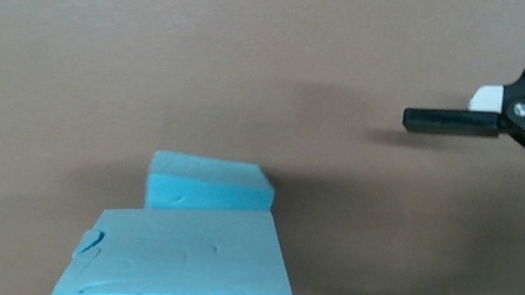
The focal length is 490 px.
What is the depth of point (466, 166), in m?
0.288
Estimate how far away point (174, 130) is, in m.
0.272
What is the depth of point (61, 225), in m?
0.276
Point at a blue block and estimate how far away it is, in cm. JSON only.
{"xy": [185, 180], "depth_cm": 22.7}
